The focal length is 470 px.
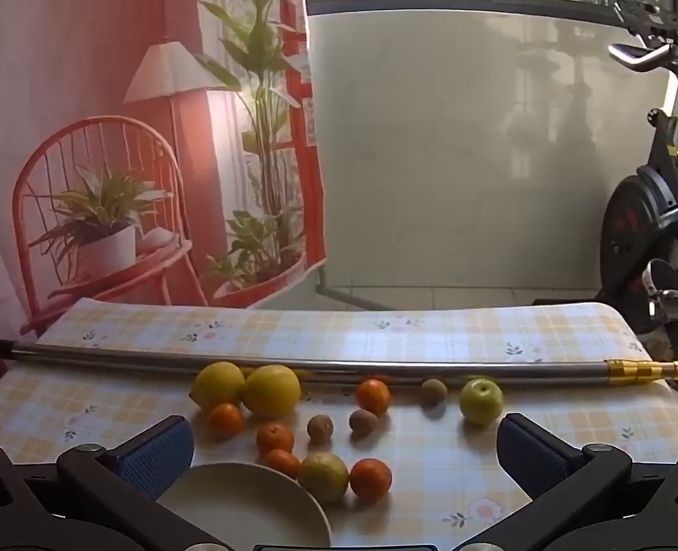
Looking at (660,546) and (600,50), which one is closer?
(660,546)

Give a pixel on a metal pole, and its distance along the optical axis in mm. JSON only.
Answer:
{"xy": [304, 363], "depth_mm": 540}

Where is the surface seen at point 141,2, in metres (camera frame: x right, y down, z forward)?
(-0.422, -0.592, 0.816)

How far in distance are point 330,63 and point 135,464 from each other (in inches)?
59.11

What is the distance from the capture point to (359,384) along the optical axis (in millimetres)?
538

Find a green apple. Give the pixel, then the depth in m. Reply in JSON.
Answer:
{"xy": [481, 400], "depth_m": 0.446}

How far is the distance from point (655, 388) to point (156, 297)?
100.6 cm

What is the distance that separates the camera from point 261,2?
42.33 inches

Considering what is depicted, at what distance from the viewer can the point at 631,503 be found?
6.8cm

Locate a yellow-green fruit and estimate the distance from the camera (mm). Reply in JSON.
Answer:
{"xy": [324, 476], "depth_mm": 379}

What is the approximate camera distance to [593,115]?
1.348 m

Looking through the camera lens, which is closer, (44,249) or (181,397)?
(181,397)

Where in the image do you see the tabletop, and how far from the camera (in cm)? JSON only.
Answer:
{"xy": [492, 335], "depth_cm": 60.9}

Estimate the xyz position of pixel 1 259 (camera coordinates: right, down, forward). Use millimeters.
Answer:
(-642, -42, 723)

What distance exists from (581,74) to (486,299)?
2.847 ft

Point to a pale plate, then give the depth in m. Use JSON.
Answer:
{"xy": [242, 510], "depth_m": 0.382}

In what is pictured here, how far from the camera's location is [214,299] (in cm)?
121.0

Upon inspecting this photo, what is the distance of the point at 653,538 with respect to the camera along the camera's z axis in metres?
0.048

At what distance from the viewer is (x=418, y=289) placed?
169.4 cm

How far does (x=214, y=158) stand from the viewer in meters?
1.100

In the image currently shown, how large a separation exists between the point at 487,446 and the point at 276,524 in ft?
0.727

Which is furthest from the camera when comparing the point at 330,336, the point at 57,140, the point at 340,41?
the point at 340,41
